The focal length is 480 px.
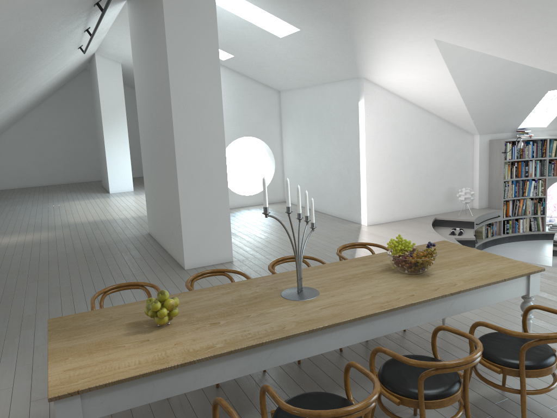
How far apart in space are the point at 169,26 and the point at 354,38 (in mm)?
2526

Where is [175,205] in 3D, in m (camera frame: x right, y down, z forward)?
(-1.44, 0.15, 6.74)

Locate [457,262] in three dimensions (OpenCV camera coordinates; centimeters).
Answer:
(142, 53, 382)

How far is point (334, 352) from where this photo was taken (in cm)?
410

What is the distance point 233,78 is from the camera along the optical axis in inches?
424

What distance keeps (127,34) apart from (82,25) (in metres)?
3.46

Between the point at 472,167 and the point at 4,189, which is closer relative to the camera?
the point at 472,167

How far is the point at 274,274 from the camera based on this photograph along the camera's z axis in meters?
3.75

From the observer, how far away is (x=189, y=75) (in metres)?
6.35

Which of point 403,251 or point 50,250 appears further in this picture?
point 50,250

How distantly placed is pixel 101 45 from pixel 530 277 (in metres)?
12.2

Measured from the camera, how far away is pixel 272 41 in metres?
7.97

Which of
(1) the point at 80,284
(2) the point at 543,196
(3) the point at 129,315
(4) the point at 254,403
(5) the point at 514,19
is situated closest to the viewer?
(3) the point at 129,315

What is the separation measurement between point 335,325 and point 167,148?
461 cm

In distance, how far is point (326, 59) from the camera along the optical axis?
7.99 meters

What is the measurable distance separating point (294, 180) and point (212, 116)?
4.79 meters

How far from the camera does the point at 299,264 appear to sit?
3290 mm

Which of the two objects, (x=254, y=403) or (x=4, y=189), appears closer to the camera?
(x=254, y=403)

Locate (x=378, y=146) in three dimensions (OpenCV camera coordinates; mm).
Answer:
(1779, -862, 8596)

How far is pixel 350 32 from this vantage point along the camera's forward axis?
6.61 meters

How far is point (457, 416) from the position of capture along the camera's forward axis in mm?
2664

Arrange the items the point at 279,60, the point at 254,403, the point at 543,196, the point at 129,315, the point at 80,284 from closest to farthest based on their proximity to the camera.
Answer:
the point at 129,315, the point at 254,403, the point at 80,284, the point at 279,60, the point at 543,196

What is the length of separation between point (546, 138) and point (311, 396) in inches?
344
